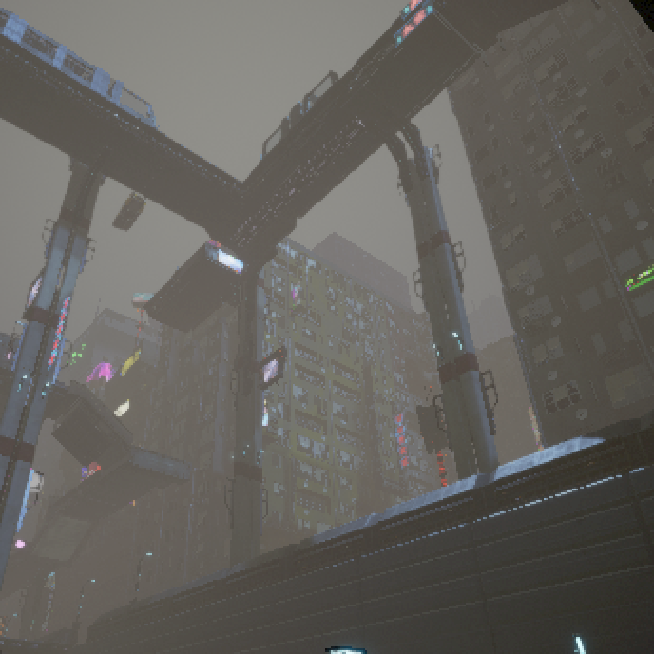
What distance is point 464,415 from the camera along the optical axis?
31730 millimetres

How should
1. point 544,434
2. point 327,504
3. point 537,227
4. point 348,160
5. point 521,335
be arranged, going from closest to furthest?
point 544,434 < point 521,335 < point 537,227 < point 348,160 < point 327,504

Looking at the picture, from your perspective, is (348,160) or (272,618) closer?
(272,618)

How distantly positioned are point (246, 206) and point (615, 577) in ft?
123

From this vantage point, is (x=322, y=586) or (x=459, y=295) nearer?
(x=322, y=586)

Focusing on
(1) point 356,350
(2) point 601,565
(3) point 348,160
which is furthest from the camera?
(1) point 356,350

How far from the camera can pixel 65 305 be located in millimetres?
37502

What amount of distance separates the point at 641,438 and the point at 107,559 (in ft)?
228

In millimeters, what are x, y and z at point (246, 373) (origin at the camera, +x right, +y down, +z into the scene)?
(-6409, 3671, 46537)

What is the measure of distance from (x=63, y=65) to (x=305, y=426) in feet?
138

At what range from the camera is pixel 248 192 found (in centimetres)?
4793

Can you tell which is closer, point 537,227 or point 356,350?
point 537,227

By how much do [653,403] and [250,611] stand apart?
23.0m

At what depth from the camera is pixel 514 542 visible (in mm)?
21744

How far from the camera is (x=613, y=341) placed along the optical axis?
34.7 metres

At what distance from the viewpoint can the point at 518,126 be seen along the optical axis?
155ft

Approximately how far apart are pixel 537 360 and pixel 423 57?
20166 mm

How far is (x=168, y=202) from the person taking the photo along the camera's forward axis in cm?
4774

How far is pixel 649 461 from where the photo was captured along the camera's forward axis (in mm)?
20054

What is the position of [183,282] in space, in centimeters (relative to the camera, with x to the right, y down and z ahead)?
(-1345, -405, 5552)

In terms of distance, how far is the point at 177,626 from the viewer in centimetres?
3496

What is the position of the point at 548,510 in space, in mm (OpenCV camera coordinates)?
(7499, 6341, 21324)

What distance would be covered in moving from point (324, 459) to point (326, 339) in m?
16.4
